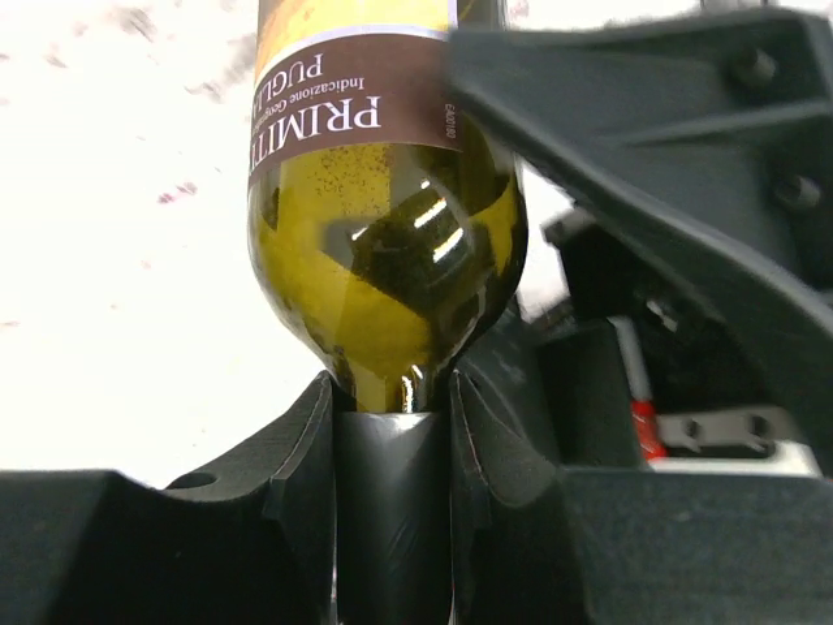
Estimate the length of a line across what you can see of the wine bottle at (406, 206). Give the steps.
Real span ≈ 6.4 cm
Opposite edges: (249, 206), (521, 206)
Span in pixels = 521 − 249 = 272 px
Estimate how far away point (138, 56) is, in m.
0.278
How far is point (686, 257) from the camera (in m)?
0.099
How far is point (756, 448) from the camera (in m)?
0.148
